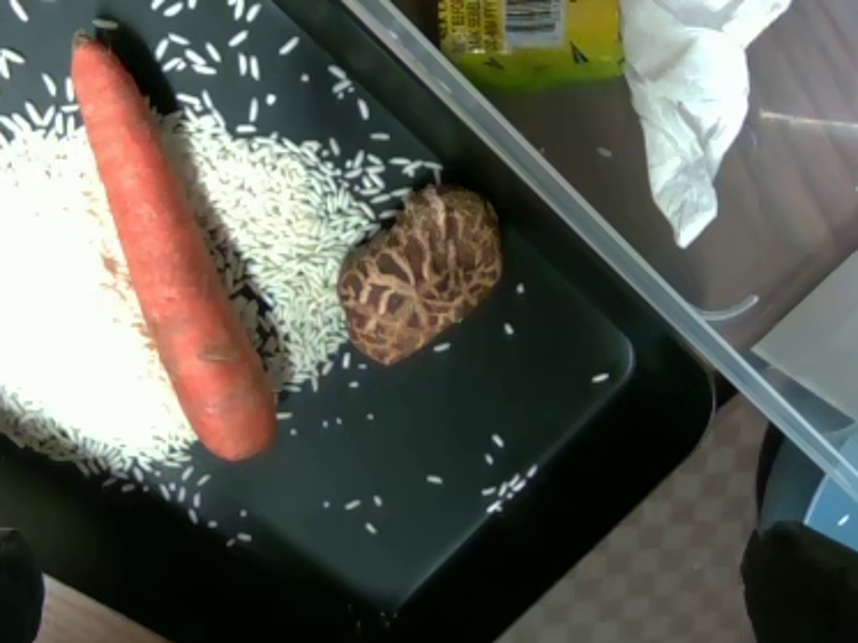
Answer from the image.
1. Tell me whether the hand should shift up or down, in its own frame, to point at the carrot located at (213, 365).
Down
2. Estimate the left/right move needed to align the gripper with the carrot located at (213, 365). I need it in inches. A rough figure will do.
Left by 2 in
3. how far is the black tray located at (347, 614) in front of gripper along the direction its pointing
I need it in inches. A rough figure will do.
6 in
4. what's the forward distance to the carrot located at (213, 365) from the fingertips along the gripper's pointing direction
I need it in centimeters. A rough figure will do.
13 cm
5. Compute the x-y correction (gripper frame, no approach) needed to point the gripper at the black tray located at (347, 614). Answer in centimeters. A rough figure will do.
Left by 2 cm and down by 18 cm
